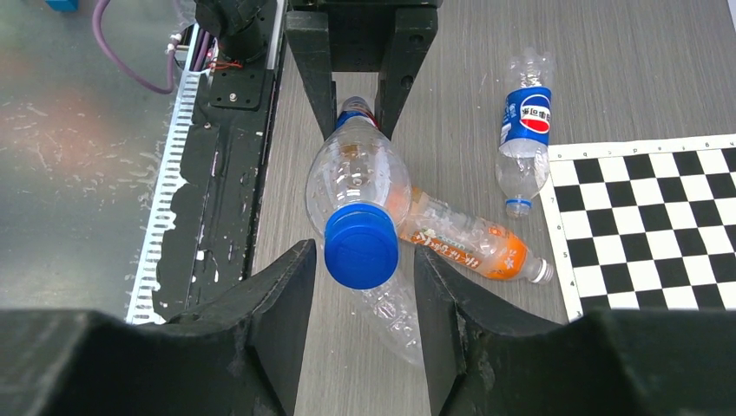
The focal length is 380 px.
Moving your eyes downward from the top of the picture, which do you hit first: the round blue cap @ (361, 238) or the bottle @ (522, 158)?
The bottle

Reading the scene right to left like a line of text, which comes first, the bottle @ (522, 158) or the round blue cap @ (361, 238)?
The bottle

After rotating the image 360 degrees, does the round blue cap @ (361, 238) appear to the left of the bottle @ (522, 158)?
Yes

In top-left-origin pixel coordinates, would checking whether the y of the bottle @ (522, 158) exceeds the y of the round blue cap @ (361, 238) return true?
No

